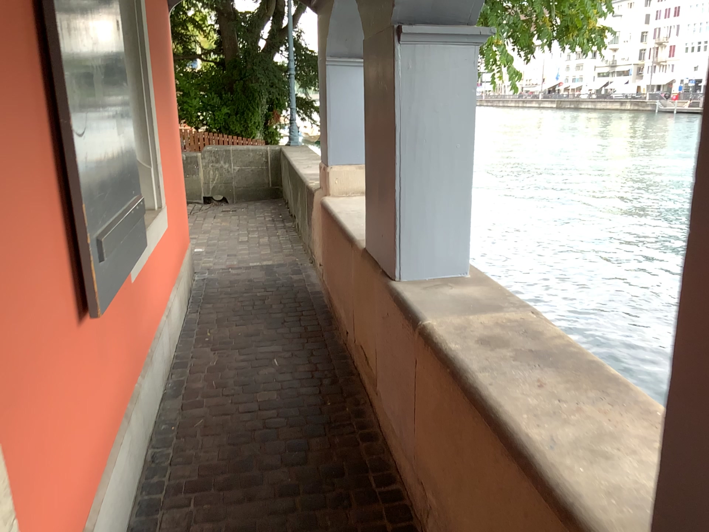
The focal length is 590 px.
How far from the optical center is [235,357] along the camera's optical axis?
3391 mm

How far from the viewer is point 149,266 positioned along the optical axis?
9.51 feet

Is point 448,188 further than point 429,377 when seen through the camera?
Yes

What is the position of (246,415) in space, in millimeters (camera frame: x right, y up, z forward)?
(-476, -696, 2760)

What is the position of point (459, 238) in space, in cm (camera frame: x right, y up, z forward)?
(44, 11, 234)

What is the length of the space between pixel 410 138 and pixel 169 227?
6.70 ft

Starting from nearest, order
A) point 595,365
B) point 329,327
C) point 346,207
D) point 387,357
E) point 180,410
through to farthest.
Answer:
point 595,365, point 387,357, point 180,410, point 346,207, point 329,327

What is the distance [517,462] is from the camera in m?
1.23

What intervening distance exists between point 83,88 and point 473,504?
159 cm

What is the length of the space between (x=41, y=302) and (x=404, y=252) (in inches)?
50.3

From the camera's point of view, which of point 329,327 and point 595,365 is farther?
point 329,327

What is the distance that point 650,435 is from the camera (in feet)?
4.16

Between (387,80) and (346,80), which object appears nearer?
(387,80)

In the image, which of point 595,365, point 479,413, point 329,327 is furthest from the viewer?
point 329,327

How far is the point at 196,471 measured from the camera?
235 cm

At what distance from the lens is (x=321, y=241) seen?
4.23 meters

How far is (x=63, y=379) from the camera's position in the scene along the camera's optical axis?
5.06 ft

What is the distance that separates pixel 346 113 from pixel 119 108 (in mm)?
2152

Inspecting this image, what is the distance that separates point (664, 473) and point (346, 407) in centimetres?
209

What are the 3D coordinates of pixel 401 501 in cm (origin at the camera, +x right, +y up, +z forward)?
(20, -87, 218)

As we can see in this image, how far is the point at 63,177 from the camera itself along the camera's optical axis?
157 cm

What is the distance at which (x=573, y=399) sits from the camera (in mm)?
1426

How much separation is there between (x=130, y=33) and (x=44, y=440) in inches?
89.6
